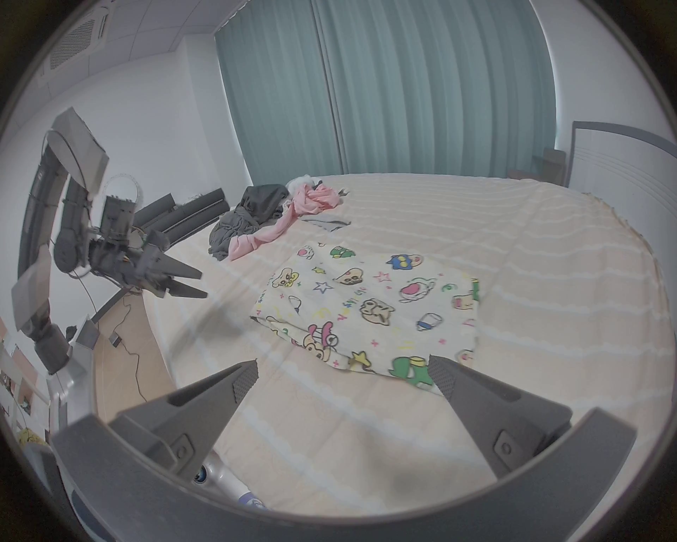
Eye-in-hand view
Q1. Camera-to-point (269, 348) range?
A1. 248 mm

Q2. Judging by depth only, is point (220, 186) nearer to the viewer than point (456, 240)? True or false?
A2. False

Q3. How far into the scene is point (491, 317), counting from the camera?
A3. 208 mm

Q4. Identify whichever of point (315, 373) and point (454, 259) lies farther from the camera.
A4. Point (454, 259)

